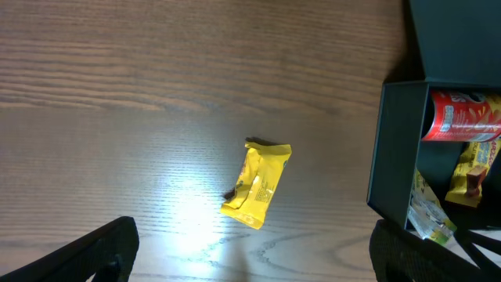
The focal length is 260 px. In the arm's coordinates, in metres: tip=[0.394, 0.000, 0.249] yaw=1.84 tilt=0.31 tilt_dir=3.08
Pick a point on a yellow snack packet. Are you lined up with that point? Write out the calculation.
Yellow snack packet: at (267, 157)
Where the gripper would land: (231, 135)
Offset right in the picture ≈ 0.045 m
Offset up in the picture ≈ -0.025 m
Picture right, in the arm's axes = (cos(yaw), sin(yaw)) = (cos(1.84), sin(1.84)) = (-0.266, 0.964)
Picture up, in the arm's axes = (-sin(yaw), cos(yaw)) = (-0.964, -0.266)
Move = offset right · picture right + offset up · picture up = 0.045 · (-0.266, 0.964) + (-0.025) · (-0.964, -0.266) = (0.012, 0.050) m
New position = tip + move = (0.394, 0.000) + (0.012, 0.050) = (0.406, 0.050) m
Distance to move = √(0.012² + 0.050²) = 0.051 m
Lined up (within 0.02 m)? 0.051 ≥ 0.02, so no
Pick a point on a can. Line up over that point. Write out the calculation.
Can: at (463, 114)
Where the gripper would land: (231, 135)
Offset right in the picture ≈ 0.271 m
Offset up in the picture ≈ 0.035 m
Picture right, in the arm's axes = (cos(yaw), sin(yaw)) = (cos(1.84), sin(1.84)) = (-0.266, 0.964)
Picture up, in the arm's axes = (-sin(yaw), cos(yaw)) = (-0.964, -0.266)
Move = offset right · picture right + offset up · picture up = 0.271 · (-0.266, 0.964) + 0.035 · (-0.964, -0.266) = (-0.106, 0.252) m
New position = tip + move = (0.394, 0.000) + (-0.106, 0.252) = (0.288, 0.252) m
Distance to move = √((-0.106)² + 0.252²) = 0.273 m
Lined up before moving (within 0.02 m)? 0.273 ≥ 0.02, so no
